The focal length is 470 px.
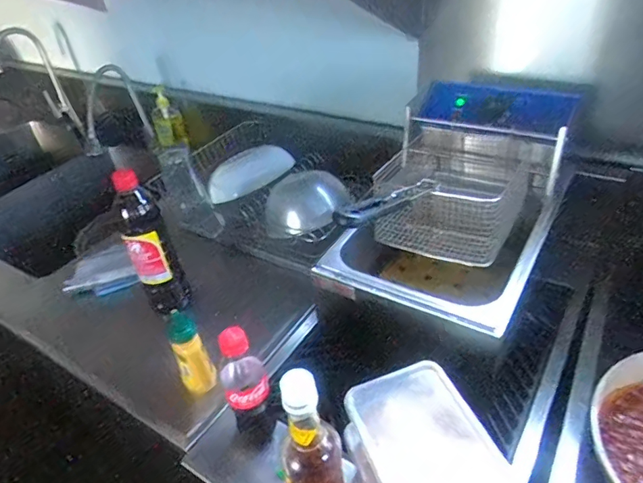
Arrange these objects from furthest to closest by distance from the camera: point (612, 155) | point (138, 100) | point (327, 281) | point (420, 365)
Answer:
1. point (138, 100)
2. point (612, 155)
3. point (327, 281)
4. point (420, 365)

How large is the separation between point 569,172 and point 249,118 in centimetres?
82.6

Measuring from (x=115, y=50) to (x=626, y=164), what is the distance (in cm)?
158.0

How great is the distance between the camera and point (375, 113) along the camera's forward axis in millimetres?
1248

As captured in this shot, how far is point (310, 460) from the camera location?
466mm

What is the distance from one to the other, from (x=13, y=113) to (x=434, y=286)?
191.0 cm

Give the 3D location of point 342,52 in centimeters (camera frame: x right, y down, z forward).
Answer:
(5.4, -48.4, 121.2)

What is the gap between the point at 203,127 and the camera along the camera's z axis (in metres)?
1.363

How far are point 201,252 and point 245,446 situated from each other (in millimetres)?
475

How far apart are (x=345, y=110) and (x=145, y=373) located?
0.859 m

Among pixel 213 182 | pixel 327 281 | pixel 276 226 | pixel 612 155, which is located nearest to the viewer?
pixel 327 281

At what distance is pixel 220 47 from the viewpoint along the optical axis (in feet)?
4.906

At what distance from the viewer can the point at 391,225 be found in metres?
0.659

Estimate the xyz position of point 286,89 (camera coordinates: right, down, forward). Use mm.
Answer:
(-109, -469, 1464)

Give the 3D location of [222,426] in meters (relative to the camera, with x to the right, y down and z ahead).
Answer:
(-0.138, 0.258, 0.660)

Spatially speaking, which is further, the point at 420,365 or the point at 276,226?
the point at 276,226

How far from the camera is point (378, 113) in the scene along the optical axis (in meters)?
1.232

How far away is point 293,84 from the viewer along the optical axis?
4.712 ft

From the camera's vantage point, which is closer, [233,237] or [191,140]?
[233,237]

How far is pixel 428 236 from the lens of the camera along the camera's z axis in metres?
0.641

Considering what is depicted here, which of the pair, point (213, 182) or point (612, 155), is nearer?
point (612, 155)

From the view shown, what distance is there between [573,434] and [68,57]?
1.831 metres

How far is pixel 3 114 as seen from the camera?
1924 mm
